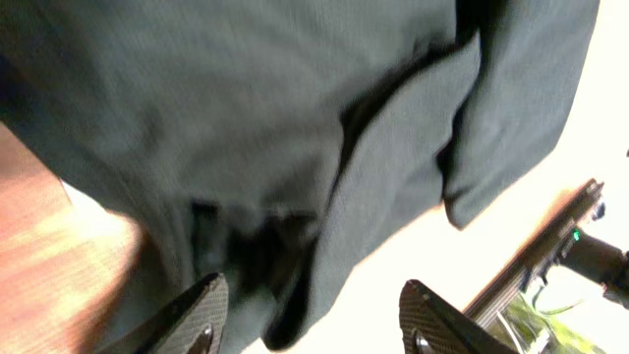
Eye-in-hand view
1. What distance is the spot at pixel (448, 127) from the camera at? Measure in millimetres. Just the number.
176
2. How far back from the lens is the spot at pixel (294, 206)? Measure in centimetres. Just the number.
11.2
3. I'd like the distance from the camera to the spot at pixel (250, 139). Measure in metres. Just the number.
0.106
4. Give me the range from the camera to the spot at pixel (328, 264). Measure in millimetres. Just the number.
114
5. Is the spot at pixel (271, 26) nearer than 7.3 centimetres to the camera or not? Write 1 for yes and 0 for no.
0
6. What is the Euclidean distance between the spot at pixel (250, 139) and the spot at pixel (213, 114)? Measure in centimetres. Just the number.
1.4
